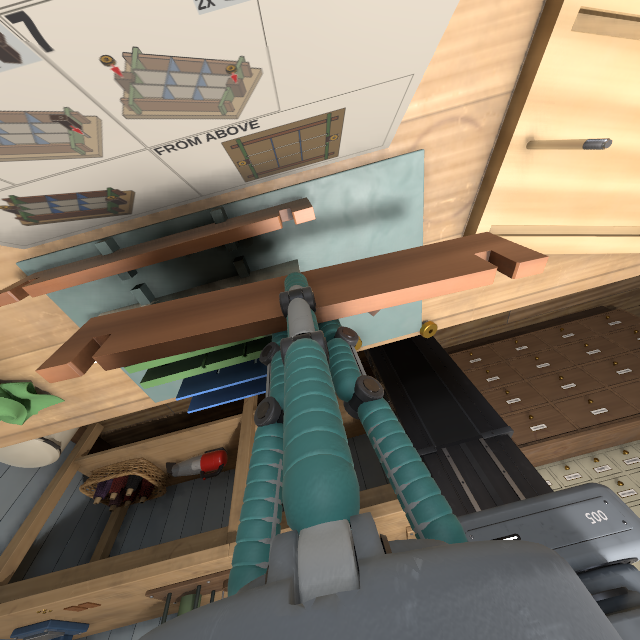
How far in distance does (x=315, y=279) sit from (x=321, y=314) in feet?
0.130

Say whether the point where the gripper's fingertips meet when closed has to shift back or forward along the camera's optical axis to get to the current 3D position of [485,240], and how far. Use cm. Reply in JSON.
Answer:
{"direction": "forward", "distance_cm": 2.0}

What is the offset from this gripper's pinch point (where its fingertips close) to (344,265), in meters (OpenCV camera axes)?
(0.032, -0.038, 0.025)

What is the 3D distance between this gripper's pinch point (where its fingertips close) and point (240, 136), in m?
0.149

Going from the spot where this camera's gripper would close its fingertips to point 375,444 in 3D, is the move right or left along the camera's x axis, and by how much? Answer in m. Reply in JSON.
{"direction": "right", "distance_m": 0.036}

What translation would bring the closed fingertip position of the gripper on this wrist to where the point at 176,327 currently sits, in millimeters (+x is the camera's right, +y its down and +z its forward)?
(-83, 10, -9)

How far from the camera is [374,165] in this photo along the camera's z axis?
0.281 metres

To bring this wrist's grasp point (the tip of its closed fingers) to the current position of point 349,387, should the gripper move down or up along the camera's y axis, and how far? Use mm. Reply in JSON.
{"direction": "down", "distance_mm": 38}

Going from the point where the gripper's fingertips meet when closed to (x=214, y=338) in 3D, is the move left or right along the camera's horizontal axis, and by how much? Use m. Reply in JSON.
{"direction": "left", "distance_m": 0.055}

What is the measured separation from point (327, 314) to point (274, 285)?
0.182 ft

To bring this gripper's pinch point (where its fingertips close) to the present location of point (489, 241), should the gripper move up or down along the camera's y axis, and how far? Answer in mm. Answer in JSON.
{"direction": "up", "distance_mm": 55}

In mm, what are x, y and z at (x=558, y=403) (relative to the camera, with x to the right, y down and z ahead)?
(1169, 409, 1230)

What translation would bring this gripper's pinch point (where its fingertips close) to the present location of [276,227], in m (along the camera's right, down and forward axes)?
(-0.031, -0.086, 0.072)

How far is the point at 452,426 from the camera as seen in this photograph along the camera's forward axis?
68.7 cm

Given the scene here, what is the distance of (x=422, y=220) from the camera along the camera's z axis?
324 mm

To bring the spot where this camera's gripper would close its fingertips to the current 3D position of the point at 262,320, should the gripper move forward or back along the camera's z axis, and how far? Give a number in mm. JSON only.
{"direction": "back", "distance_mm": 19}

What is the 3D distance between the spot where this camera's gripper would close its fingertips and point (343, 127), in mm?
173

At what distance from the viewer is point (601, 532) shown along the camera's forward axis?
1.103 feet

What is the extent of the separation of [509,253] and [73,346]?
30.3 centimetres

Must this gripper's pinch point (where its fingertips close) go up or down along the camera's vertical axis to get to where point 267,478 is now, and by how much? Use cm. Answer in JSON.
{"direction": "down", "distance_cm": 6.9}
